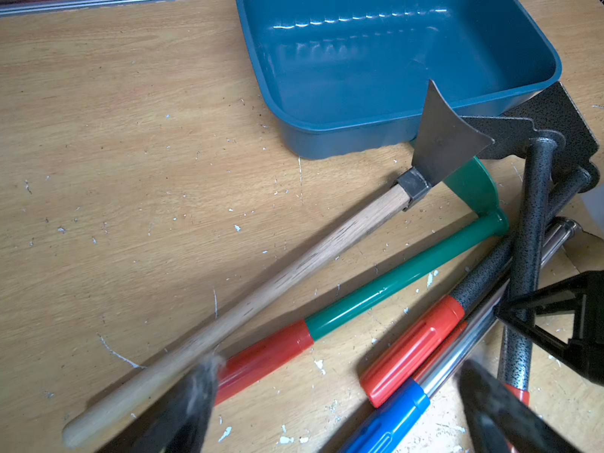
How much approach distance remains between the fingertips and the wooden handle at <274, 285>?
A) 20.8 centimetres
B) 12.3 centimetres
B
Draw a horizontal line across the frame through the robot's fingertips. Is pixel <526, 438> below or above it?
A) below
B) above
A
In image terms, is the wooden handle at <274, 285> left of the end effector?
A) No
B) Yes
B
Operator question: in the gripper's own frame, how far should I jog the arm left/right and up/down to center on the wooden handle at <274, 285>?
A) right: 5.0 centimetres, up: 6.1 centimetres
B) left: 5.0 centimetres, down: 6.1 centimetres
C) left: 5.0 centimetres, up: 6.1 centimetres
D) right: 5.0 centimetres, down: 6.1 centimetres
B
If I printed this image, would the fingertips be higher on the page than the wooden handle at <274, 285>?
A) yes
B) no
B
